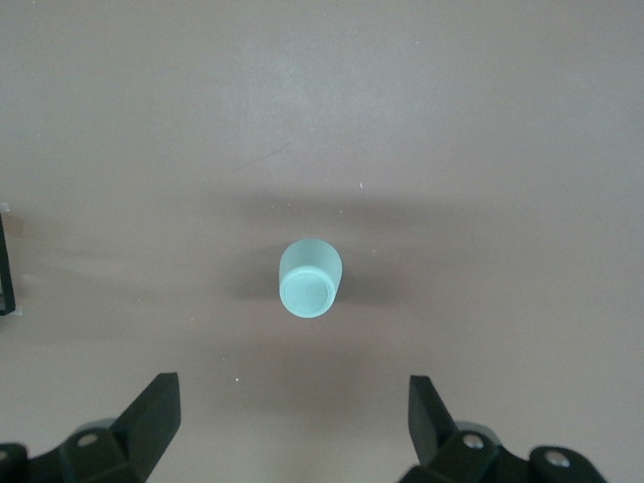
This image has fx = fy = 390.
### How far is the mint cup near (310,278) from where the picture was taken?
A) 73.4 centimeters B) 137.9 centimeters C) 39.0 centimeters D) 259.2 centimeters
C) 39.0 centimeters

